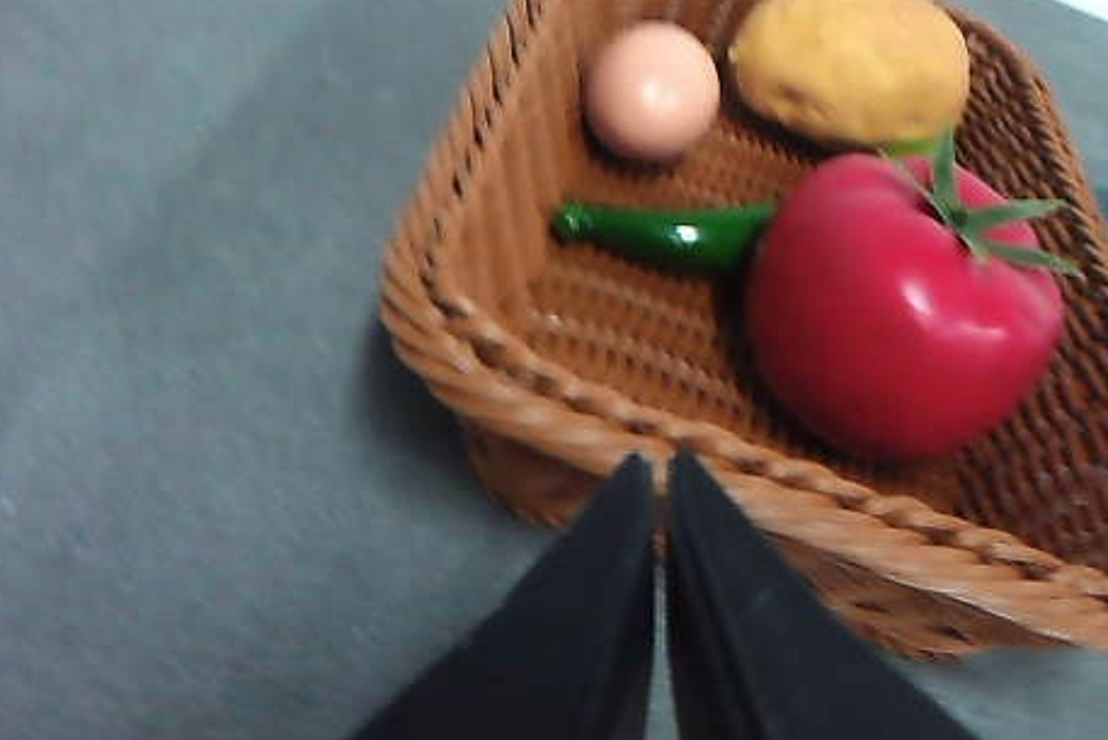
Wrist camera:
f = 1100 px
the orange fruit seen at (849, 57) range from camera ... 378 mm.
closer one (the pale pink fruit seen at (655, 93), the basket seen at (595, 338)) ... The basket.
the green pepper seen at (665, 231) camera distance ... 315 mm.
